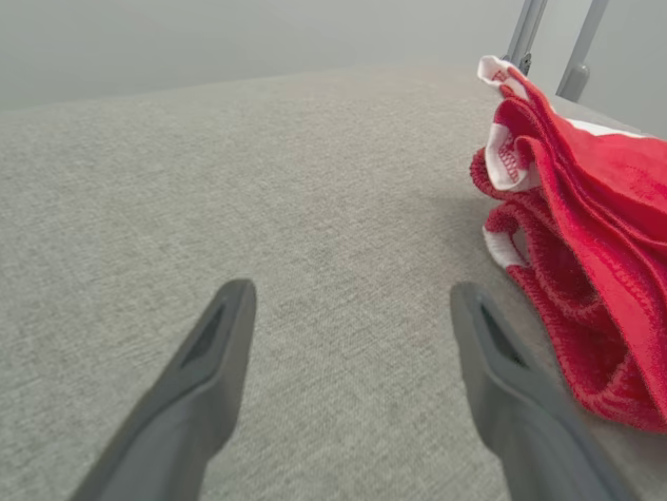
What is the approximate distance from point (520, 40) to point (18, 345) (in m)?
1.15

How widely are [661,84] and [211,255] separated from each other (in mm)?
1084

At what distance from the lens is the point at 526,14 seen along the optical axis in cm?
104.6

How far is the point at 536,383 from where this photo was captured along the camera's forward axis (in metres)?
0.07

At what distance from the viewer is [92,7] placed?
1.860 feet

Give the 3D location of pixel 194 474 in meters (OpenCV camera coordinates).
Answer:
(-0.020, 0.032, 0.074)

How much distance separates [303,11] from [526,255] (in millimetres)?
632

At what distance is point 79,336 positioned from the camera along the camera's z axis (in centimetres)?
15.8

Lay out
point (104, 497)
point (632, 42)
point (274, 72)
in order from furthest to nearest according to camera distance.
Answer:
point (632, 42)
point (274, 72)
point (104, 497)

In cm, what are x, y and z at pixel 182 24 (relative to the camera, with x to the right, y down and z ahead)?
(-18.0, -27.1, 63.6)

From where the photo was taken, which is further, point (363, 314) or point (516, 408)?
point (363, 314)

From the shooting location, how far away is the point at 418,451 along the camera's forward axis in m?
0.14

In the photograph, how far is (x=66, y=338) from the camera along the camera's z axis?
0.16m

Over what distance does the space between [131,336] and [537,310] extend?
143 mm

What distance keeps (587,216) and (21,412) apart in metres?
0.18

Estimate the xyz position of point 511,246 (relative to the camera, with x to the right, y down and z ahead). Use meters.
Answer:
(0.075, -0.002, 0.213)

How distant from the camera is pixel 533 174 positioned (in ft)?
0.64

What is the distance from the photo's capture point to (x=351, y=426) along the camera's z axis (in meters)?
0.15

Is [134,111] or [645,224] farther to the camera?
[134,111]

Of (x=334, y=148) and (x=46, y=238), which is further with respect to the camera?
(x=334, y=148)

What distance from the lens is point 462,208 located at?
0.816 feet

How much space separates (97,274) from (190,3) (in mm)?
548

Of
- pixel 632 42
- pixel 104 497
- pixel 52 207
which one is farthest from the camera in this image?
pixel 632 42
